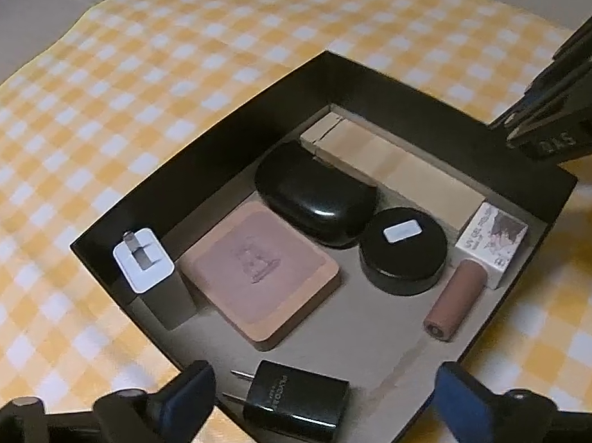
wooden block (x, y) = (403, 169)
brown cylinder in view = yes
the round black tin physical width (cm) = 4.9
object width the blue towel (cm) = not in this picture
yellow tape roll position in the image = no yellow tape roll visible
